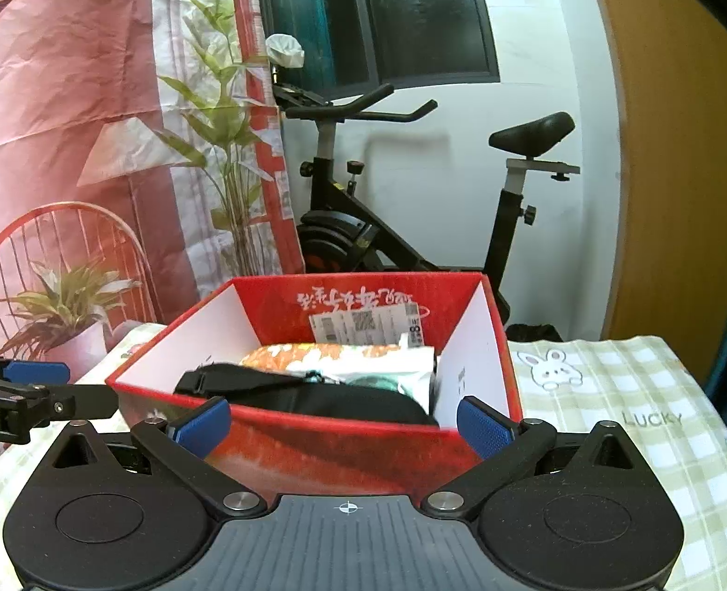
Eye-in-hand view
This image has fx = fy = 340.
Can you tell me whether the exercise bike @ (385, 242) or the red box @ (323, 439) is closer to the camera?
That would be the red box.
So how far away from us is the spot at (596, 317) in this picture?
I'd say 78.7 centimeters.
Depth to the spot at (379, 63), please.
Its depth is about 120.8 centimeters.
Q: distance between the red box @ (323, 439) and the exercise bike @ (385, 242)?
93.2 centimeters
